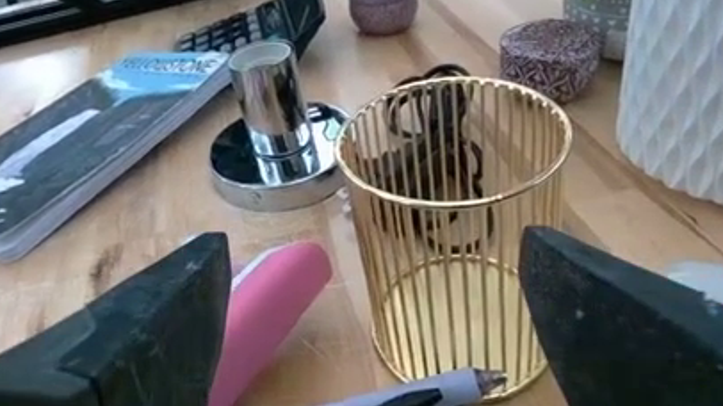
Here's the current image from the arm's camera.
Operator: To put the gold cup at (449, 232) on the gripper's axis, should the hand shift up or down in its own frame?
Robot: Down
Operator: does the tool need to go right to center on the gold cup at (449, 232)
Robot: Yes
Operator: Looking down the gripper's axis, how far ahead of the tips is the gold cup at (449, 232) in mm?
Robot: 73 millimetres
